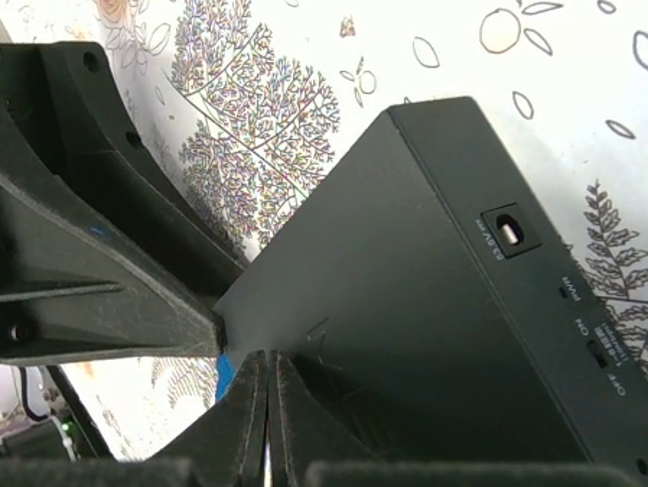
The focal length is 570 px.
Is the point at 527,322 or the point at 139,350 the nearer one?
the point at 527,322

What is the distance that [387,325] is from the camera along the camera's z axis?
0.11 metres

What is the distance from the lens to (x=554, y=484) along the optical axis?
0.03m

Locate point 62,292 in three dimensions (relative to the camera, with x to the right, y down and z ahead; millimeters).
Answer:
(-82, 15, 170)

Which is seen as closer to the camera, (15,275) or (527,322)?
(527,322)

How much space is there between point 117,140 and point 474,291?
0.15 metres

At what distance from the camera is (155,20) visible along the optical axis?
212 mm

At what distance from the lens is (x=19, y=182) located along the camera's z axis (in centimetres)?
15.8

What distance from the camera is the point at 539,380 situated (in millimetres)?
91

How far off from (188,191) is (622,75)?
0.524ft

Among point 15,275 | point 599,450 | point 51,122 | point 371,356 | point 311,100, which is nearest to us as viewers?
point 599,450

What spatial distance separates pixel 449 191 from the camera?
0.10 meters

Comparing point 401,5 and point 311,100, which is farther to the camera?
point 311,100

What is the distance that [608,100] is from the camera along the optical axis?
3.97 inches

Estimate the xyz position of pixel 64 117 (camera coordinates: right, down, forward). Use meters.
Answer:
(-0.092, -0.045, 0.198)

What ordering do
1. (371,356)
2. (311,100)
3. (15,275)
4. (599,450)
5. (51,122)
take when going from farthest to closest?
1. (51,122)
2. (15,275)
3. (311,100)
4. (371,356)
5. (599,450)

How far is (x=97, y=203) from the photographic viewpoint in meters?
0.20

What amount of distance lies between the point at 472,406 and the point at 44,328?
0.482 feet

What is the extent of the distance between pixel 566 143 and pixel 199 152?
0.14 m

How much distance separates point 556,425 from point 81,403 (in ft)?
1.54

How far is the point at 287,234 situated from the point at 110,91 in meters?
0.12

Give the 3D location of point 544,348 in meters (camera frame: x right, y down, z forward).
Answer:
(0.035, 0.017, 0.093)

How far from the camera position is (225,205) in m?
0.20
